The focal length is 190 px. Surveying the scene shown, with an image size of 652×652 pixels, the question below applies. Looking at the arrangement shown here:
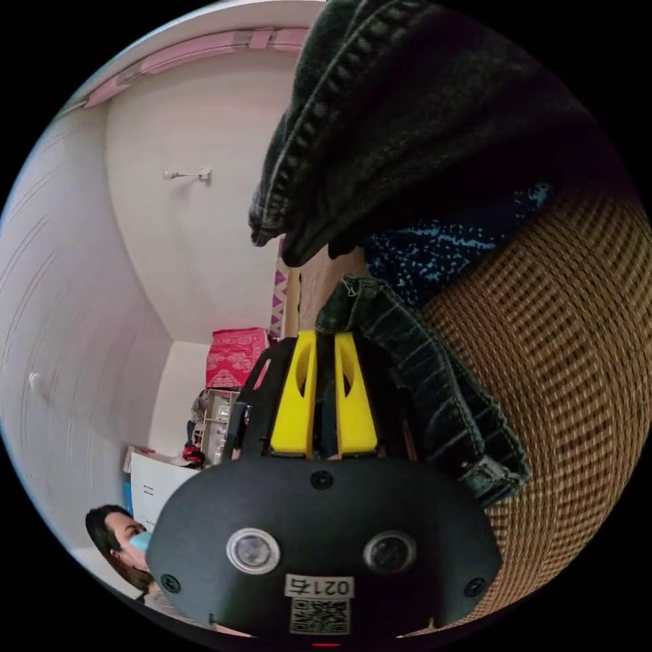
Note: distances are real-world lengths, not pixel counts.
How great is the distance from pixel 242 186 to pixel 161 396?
14.967ft

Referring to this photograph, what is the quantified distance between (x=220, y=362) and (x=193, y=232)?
258.4 centimetres

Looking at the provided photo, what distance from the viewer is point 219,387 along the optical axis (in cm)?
347.1

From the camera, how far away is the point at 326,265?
72.8 centimetres

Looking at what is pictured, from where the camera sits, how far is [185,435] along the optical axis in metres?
3.107

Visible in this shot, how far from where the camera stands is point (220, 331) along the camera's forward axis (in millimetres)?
4038

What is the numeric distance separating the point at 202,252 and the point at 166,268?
0.898 metres

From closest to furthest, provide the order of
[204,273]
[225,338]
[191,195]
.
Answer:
[191,195] < [204,273] < [225,338]

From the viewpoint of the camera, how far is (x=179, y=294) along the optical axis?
3107 mm

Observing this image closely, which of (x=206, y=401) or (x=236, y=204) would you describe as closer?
(x=236, y=204)

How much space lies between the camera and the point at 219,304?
3434 mm

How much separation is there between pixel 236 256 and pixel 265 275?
0.573 metres

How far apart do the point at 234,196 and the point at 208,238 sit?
801 mm

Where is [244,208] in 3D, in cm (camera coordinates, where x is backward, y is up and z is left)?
(-211.4, 164.4, 111.3)

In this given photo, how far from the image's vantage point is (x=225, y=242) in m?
2.478

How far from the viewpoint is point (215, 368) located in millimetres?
3637

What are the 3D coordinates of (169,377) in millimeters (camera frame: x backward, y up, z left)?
(-3652, -1049, 3826)

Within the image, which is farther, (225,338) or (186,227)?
(225,338)

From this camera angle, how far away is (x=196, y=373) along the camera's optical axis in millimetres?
3896

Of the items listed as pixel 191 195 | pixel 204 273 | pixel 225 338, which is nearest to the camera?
pixel 191 195

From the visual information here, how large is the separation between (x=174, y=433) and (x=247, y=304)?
324.1 cm

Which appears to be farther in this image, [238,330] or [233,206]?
[238,330]

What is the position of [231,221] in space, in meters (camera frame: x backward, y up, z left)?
(-2.228, 1.556, 1.357)
